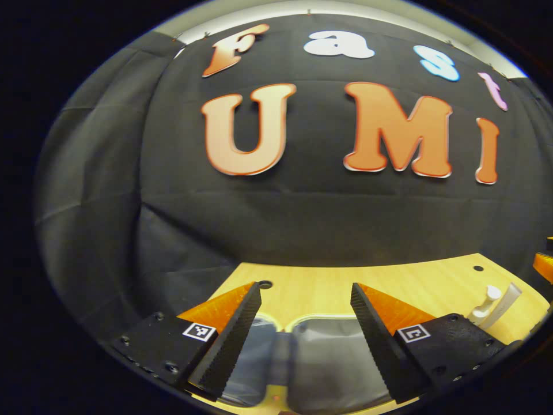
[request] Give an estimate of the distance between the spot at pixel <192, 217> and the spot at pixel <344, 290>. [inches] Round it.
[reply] 25 in.
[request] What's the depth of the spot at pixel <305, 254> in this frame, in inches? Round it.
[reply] 26 in.
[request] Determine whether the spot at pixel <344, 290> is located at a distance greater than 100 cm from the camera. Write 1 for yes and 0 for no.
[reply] 0
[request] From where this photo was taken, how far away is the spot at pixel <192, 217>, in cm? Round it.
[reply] 70 cm.
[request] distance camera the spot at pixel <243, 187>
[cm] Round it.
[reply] 61 cm.
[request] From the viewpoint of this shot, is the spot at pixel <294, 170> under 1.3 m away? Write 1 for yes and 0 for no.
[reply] 1
